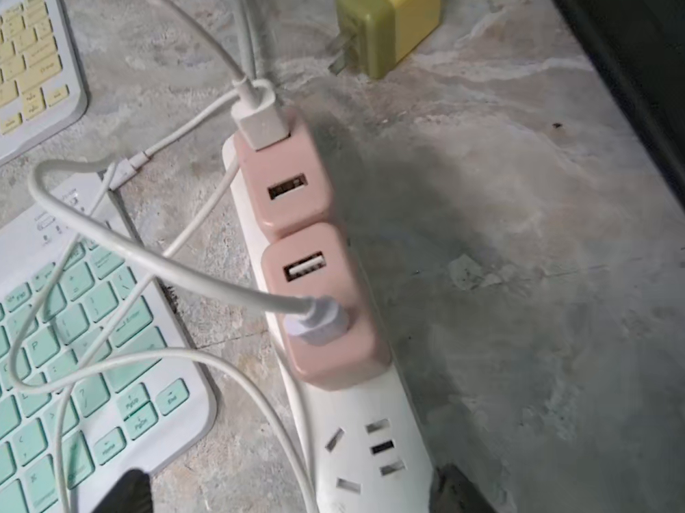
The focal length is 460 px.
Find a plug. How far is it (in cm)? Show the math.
Pixel: (308, 267)
Endpoints: (283, 325), (364, 292)
Apparent span = sqrt((364 - 283)**2 + (325 - 292)**2) = 87 px
Real span ~ 2.4 cm
Distance = focal length * real span / apparent span = 460 * 2.4 / 87 = 12.7 cm
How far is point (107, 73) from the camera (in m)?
0.275
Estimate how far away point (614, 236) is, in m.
0.180
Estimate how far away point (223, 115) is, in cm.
24.4
